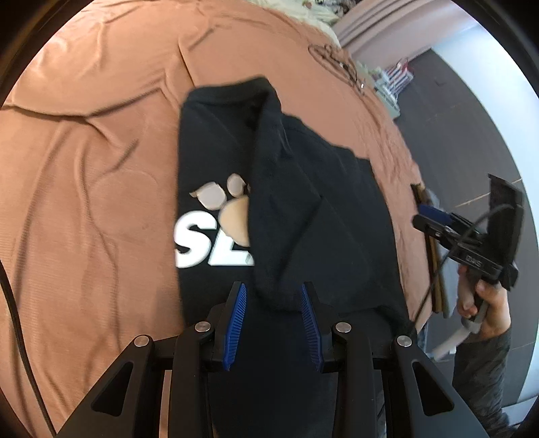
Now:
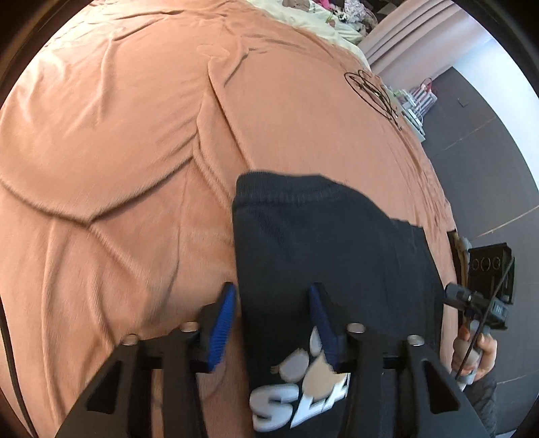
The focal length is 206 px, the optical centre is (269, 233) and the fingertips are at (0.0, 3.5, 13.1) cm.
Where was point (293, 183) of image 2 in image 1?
[223, 91]
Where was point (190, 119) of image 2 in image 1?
[161, 68]
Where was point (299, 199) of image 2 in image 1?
[224, 101]
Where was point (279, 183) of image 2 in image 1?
[213, 92]
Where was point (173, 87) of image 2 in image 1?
[151, 52]
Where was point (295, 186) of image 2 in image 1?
[224, 94]
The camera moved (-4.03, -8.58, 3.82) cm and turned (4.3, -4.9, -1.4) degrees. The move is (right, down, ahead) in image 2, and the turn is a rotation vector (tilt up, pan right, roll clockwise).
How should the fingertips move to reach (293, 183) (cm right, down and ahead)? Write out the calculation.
Match in image 1: (223, 91)
Lens distortion: too large to triangulate
Depth ≈ 14.4 cm
Right of the camera = (x - centre x) * depth / focal length = (293 - 269) * 14.4 / 206 = 1.7 cm
Down from the camera = (y - centre y) * depth / focal length = (183 - 233) * 14.4 / 206 = -3.5 cm
From the fingertips = (right, down, depth) - fingertips = (1.7, -3.5, 14.4) - (0.0, 3.5, 13.1) = (1.7, -7.0, 1.3) cm
Is that point where the fingertips would close? no
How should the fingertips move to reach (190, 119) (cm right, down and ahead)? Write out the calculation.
Match in image 1: (161, 68)
Lens distortion: too large to triangulate
Depth ≈ 14.2 cm
Right of the camera ≈ -6.4 cm
Down from the camera ≈ -9.3 cm
From the fingertips = (right, down, depth) - fingertips = (-6.4, -9.3, 14.2) - (0.0, 3.5, 13.1) = (-6.4, -12.8, 1.1) cm
Is that point where the fingertips would close? no
